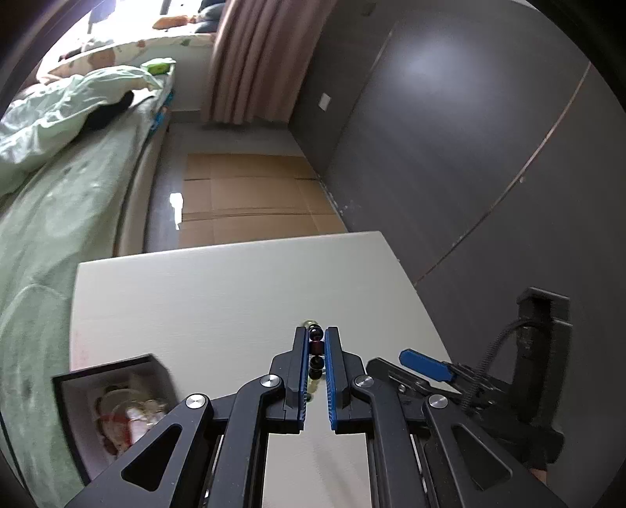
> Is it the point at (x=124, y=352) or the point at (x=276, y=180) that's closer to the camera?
point at (x=124, y=352)
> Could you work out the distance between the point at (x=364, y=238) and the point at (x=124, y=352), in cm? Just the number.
33.3
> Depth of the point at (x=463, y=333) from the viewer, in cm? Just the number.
57.3
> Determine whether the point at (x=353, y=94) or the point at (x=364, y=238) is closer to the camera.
point at (x=364, y=238)
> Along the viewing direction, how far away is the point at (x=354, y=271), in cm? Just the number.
30.7
